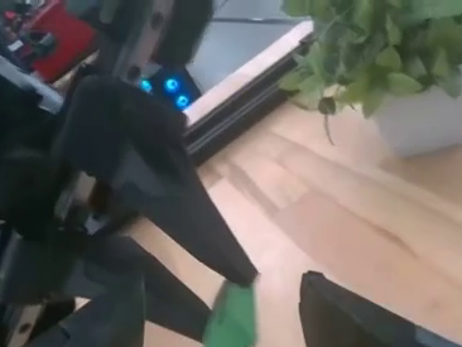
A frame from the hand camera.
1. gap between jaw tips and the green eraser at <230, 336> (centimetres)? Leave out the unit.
1.1
